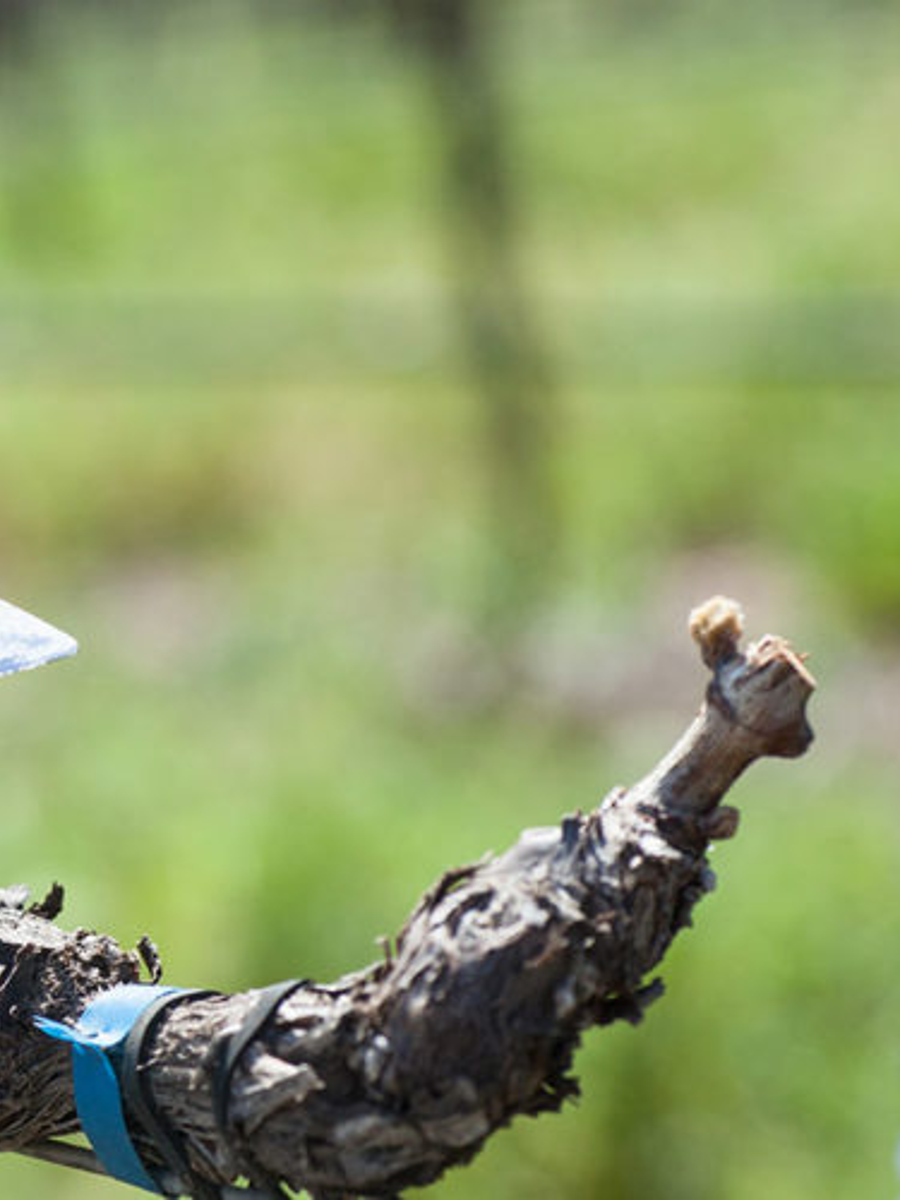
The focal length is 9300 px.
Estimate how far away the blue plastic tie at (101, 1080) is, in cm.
123.7
